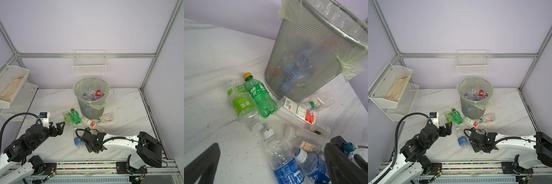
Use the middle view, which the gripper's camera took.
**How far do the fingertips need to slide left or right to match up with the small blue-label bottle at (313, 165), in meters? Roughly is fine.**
Taken left-right from the claw, the small blue-label bottle at (313, 165) is located 0.11 metres to the right.

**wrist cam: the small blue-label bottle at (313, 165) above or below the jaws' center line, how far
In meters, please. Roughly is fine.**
In the tool frame, the up-or-down offset from the tool line to the small blue-label bottle at (313, 165) is 0.21 metres down.

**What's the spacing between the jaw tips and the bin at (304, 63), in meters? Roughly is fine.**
The Euclidean distance from the gripper fingertips to the bin at (304, 63) is 0.23 metres.

